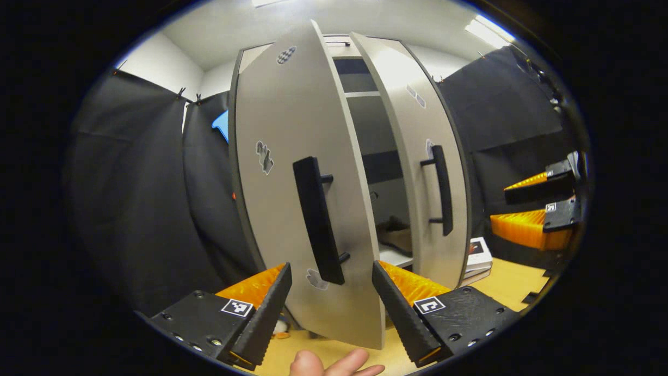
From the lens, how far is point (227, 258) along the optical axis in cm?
68.9

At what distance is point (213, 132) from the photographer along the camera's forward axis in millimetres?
716

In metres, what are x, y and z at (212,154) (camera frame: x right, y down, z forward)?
(-0.618, -0.195, 0.712)

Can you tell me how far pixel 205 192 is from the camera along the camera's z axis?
677mm

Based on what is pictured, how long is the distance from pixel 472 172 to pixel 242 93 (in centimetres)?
156.7

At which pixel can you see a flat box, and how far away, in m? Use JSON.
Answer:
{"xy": [477, 253], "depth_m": 0.415}

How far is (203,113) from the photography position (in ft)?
2.224

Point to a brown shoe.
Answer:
(394, 235)

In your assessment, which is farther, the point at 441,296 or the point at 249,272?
the point at 249,272

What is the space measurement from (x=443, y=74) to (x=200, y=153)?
199.4cm

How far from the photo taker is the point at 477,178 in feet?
3.609

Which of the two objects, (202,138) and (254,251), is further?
(202,138)

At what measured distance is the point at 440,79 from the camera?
108.0 cm

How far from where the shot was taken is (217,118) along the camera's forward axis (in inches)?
28.26

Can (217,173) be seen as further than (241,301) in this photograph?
Yes

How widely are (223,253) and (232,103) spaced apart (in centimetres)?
77.5

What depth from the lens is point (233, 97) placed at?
0.281m

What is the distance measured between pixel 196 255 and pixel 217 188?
0.409 metres

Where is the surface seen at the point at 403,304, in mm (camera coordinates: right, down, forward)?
(40, 78, 74)
